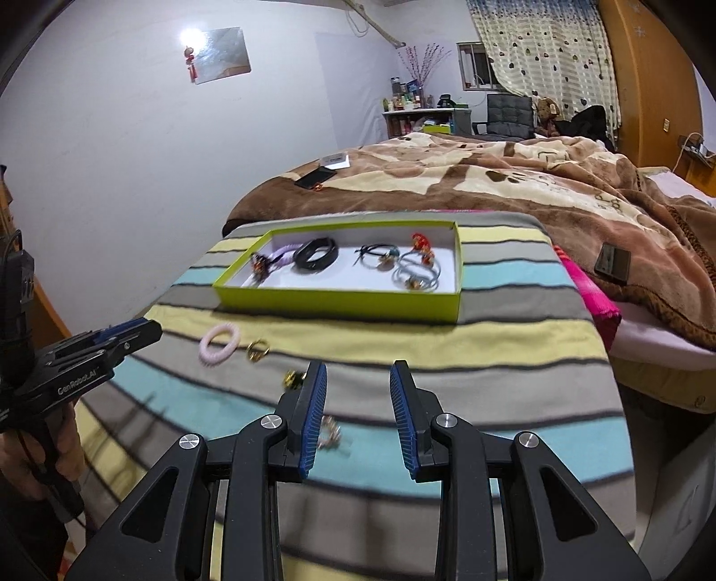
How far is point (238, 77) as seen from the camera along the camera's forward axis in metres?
1.162

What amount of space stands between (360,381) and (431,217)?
0.996 ft

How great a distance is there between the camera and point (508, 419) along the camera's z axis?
15.3cm

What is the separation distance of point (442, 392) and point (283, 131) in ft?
6.283

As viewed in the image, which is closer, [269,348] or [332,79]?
[269,348]

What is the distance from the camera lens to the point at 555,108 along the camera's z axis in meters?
1.353

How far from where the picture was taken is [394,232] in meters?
0.354

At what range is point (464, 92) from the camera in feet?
6.318

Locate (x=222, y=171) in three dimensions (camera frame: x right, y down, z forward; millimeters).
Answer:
(-796, -766, 1375)

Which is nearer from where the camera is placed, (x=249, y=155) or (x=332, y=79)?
(x=249, y=155)

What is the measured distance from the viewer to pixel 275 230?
1.340ft

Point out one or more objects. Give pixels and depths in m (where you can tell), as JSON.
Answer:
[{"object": "lime-green tray", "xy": [340, 301], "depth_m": 0.255}, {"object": "gold ring", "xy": [257, 350]}, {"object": "pink coil tie", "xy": [219, 345]}, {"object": "dark wallet", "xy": [613, 263]}, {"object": "sparkly clip", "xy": [329, 436], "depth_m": 0.172}, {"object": "pink cloth", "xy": [591, 295], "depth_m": 0.311}]

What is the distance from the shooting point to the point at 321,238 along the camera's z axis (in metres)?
0.378

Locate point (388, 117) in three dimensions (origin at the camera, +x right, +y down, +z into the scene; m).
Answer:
(0.310, -1.775, 2.234)

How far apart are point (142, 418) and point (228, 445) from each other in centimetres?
23.0

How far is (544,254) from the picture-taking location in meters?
0.286

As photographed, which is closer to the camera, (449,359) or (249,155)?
(449,359)

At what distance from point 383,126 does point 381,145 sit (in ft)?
4.718
